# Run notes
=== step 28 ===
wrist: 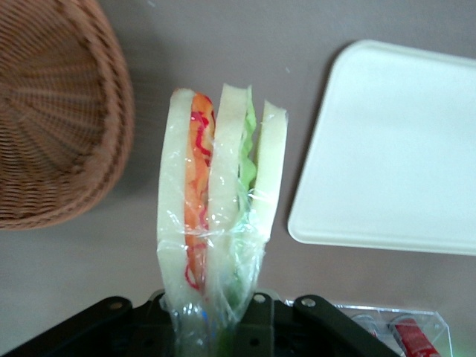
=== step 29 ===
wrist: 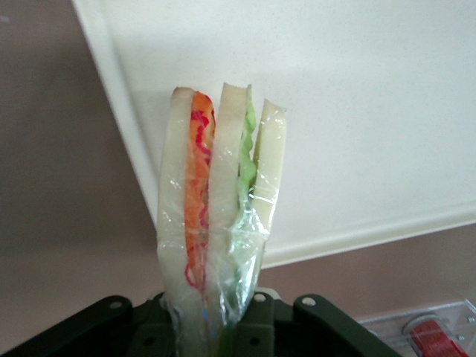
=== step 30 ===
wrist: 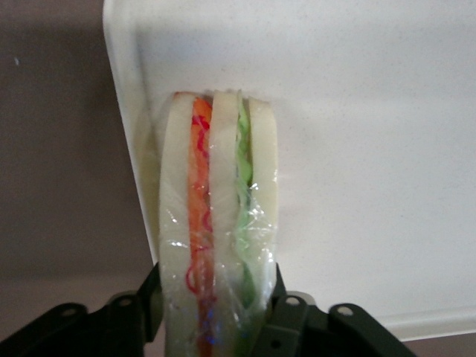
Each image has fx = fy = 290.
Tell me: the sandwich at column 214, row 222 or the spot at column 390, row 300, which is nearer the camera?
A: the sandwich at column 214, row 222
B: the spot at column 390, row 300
A
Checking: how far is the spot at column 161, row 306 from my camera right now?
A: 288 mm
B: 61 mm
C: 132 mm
C
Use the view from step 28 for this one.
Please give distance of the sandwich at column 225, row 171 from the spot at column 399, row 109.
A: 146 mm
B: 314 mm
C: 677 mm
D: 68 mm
B
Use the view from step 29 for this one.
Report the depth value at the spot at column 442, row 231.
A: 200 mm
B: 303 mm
B
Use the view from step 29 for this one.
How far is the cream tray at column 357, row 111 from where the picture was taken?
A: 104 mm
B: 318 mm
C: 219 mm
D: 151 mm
C
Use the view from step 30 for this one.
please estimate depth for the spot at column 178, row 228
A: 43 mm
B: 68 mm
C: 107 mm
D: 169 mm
C
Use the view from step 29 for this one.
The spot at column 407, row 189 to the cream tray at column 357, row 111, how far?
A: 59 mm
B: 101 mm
B
